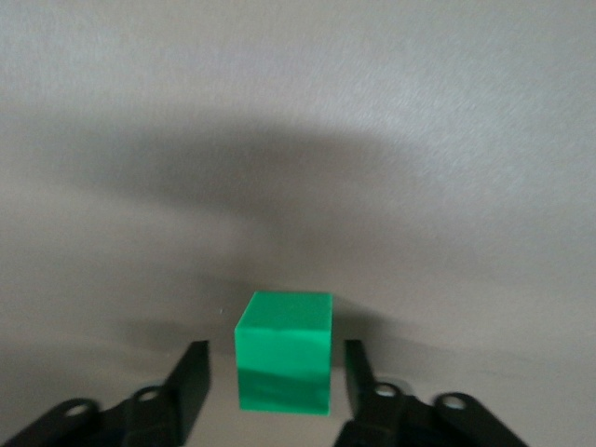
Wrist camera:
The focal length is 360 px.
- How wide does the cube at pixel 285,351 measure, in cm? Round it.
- roughly 3 cm
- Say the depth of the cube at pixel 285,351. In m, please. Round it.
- roughly 0.13 m
